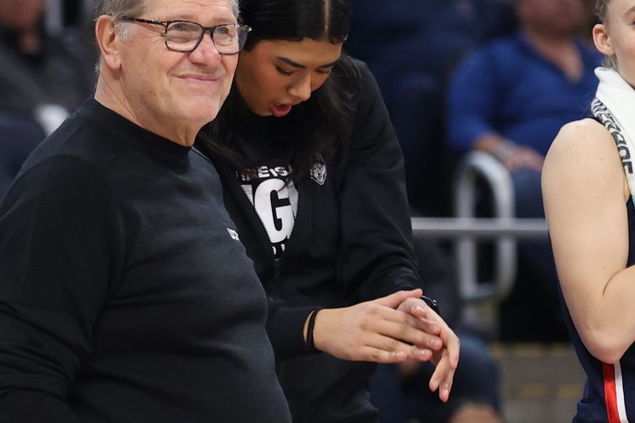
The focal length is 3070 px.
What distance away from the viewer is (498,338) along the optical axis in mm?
12103

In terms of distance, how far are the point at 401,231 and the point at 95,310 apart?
1470 mm

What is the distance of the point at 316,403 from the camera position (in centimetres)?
546

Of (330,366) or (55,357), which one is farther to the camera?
(330,366)

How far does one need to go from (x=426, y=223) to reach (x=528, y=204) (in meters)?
2.08

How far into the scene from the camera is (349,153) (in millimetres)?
5634

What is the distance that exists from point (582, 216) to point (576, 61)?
852 cm

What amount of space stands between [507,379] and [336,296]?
20.0 ft

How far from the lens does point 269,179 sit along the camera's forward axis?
548 cm

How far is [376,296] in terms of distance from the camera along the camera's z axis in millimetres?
5447

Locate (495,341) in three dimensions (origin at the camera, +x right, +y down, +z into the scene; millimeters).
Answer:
(699, 510, 12032)

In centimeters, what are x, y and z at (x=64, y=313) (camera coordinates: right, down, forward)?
(-35, 14, 419)

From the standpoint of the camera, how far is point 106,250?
14.0 feet

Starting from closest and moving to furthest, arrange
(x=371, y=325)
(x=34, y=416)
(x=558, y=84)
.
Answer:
(x=34, y=416) → (x=371, y=325) → (x=558, y=84)

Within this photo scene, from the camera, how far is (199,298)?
4362 mm

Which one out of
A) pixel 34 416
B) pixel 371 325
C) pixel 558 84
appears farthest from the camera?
pixel 558 84

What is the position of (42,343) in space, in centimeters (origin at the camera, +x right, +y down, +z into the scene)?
(-37, 18, 417)

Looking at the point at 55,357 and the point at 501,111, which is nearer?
the point at 55,357

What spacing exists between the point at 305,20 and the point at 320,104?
0.40 m

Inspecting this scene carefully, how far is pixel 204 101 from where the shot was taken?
455 cm

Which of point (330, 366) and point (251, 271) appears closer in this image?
point (251, 271)

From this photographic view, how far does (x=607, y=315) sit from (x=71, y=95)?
8.33 m

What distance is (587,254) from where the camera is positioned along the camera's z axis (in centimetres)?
502
